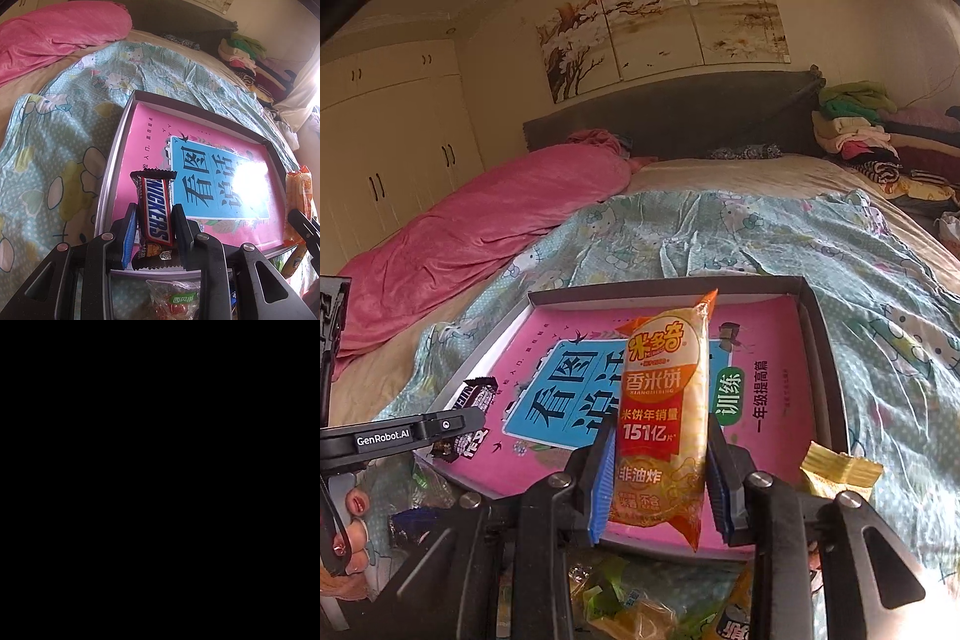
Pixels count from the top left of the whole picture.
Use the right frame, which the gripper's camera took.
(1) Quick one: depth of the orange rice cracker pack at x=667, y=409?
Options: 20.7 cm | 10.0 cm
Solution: 10.0 cm
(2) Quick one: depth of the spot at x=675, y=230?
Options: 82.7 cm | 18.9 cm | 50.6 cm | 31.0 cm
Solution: 50.6 cm
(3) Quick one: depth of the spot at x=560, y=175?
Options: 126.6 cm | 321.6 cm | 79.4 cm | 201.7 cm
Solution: 79.4 cm
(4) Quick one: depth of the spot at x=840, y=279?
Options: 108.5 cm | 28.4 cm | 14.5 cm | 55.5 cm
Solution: 28.4 cm
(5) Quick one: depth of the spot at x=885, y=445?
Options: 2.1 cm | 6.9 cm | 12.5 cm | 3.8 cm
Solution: 12.5 cm
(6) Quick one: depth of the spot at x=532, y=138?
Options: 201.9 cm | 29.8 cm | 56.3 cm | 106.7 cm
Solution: 201.9 cm
